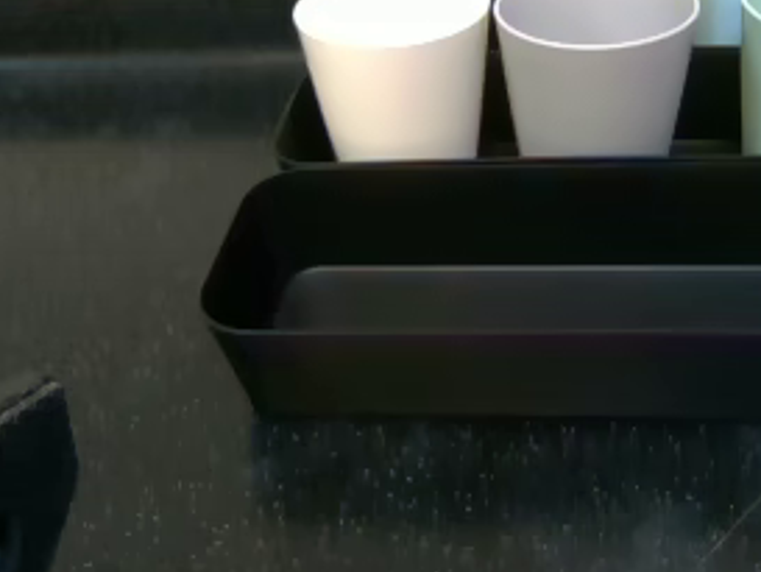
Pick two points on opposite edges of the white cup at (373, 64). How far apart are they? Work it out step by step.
True size ≈ 6.6 cm
Edges: (308, 64), (483, 64)
Size in the image = 483 − 308 = 175 px
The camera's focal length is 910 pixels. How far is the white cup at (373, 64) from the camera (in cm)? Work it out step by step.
Distance from the camera = focal length × true size / size in the image = 910 × 6.6 / 175 = 34.3 cm
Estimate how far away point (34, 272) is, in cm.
36.9
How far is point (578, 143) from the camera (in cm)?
34.1
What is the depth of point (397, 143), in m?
0.350
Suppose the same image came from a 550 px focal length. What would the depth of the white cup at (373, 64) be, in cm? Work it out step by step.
Distance from the camera = focal length × true size / size in the image = 550 × 6.6 / 175 = 20.7 cm
